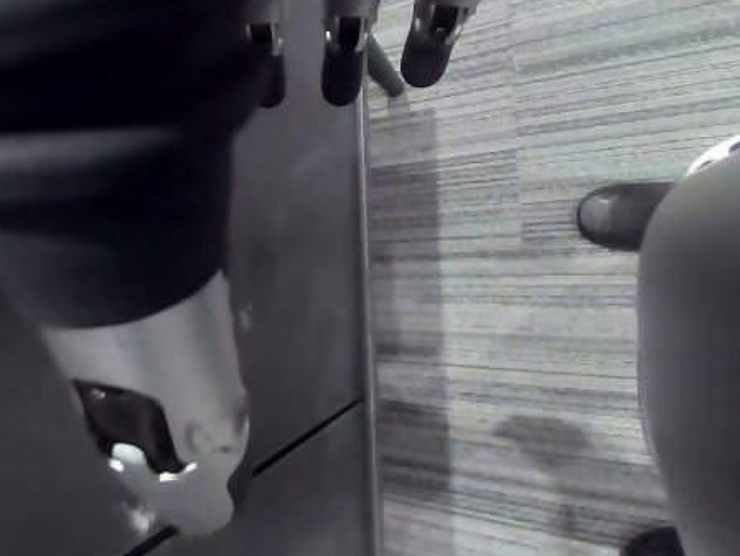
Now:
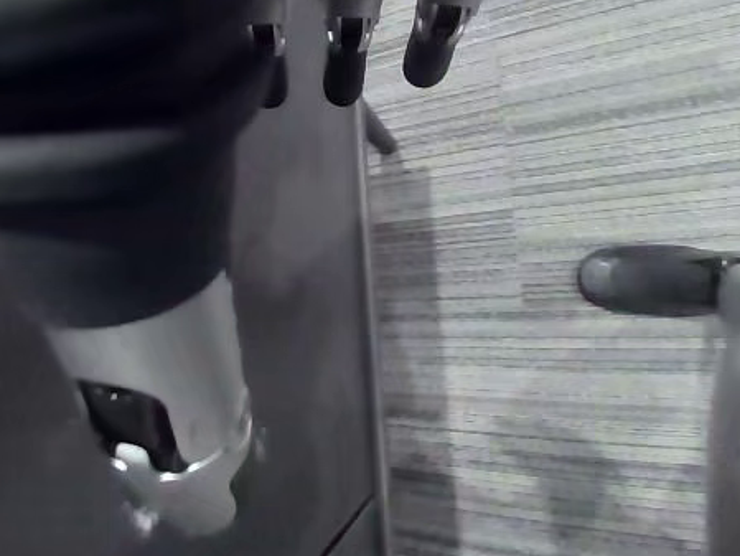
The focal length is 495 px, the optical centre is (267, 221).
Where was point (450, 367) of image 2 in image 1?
[448, 304]
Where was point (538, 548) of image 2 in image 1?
[525, 475]
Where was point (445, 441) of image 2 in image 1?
[440, 375]
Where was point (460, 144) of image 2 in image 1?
[467, 85]
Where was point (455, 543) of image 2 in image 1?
[446, 471]
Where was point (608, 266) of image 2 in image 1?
[608, 204]
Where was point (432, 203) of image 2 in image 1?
[437, 145]
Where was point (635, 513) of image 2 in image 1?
[621, 442]
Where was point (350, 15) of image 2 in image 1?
on the gripper
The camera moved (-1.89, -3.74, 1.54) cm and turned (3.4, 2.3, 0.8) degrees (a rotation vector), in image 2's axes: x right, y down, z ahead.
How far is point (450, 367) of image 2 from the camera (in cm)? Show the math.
Match in image 1: (448, 304)
Lens distortion: small
Corrected for the turn = (448, 304) rotated by (-3.4, -2.3, -0.8) degrees = (429, 331)
Disparity in y = 331 − 367 = -36 px
Pixels from centre = 331 − 221 = 110 px
Depth = (focal length × move down − pixels from centre × move ahead) ÷ disparity = (495 × (-3.74) − 110 × 1.54) ÷ (-36) = (-1851.3 − 169.4) ÷ (-36) = -2020.7 ÷ (-36) = 56.1 cm
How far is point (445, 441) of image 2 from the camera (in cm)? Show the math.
Match in image 1: (440, 375)
Lens distortion: small
Corrected for the turn = (440, 375) rotated by (-3.4, -2.3, -0.8) degrees = (424, 403)
Disparity in y = 403 − 441 = -38 px
Pixels from centre = 403 − 221 = 182 px
Depth = (focal length × move down − pixels from centre × move ahead) ÷ disparity = (495 × (-3.74) − 182 × 1.54) ÷ (-38) = (-1851.3 − 280.28) ÷ (-38) = -2131.58 ÷ (-38) = 56.1 cm
